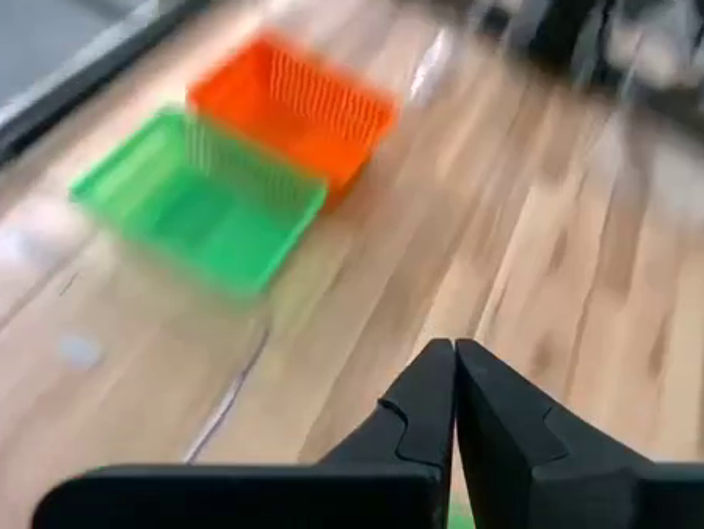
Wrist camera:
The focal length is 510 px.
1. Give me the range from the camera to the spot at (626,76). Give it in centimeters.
63.2 cm
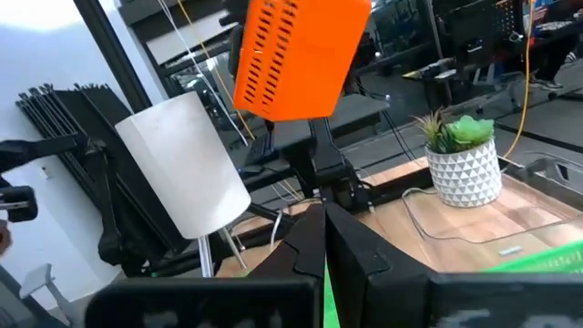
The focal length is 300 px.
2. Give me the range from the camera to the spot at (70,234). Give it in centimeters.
281.8 cm
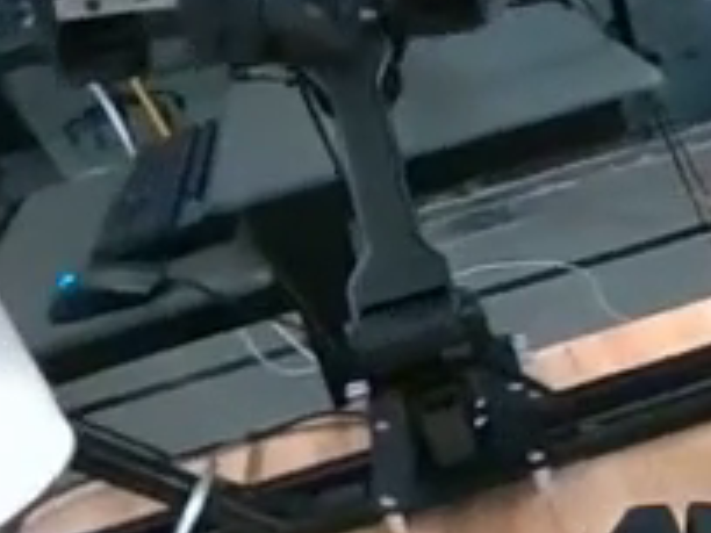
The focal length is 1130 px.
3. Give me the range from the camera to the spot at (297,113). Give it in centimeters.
142.2 cm
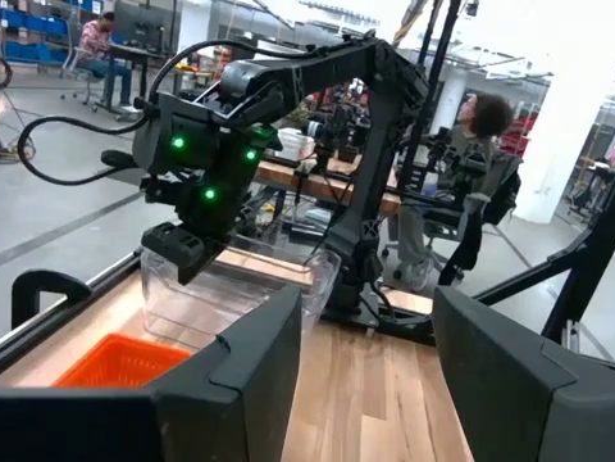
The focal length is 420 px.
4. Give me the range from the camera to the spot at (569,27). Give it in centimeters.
421.9 cm
